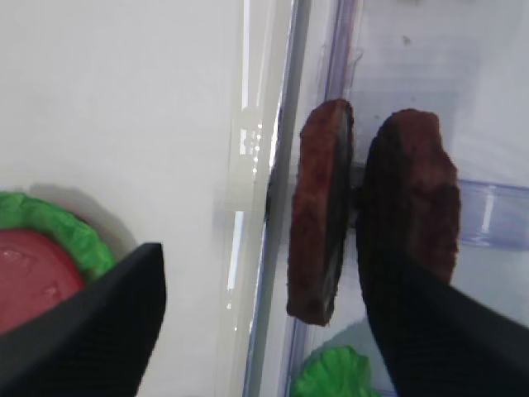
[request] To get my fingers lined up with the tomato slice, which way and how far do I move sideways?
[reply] Left 11.0 cm
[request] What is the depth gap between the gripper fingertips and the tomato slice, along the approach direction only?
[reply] Around 6.4 cm
